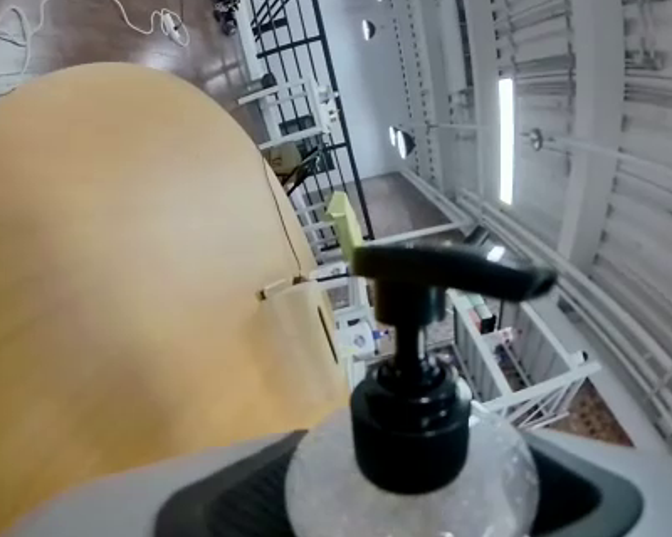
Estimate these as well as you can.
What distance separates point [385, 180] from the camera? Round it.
That's 545 centimeters.
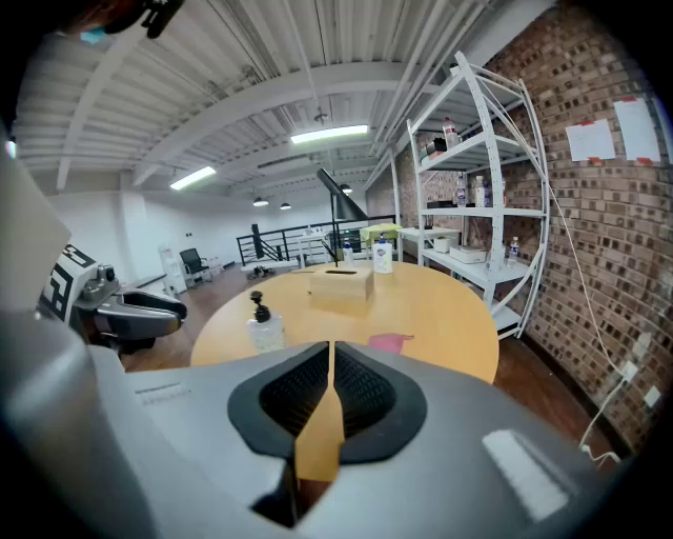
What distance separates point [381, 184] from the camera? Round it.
That's 427 centimeters.
